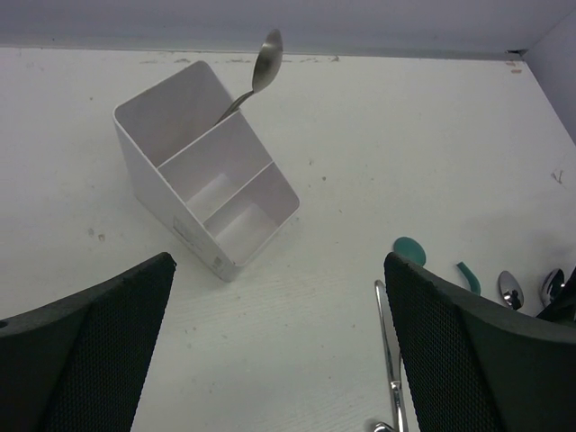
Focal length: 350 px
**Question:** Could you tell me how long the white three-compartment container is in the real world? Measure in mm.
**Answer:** That's around 192 millimeters.

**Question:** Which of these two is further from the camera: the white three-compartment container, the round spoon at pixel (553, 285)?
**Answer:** I'd go with the round spoon.

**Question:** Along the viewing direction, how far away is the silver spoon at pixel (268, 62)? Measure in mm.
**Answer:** Close to 277 millimeters.

